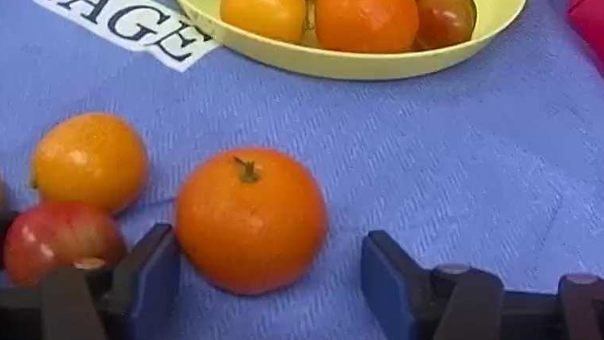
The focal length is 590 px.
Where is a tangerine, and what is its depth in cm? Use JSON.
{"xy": [251, 221], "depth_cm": 12.4}
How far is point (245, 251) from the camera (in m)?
0.124
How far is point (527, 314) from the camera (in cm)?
8.4
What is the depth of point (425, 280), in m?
0.099
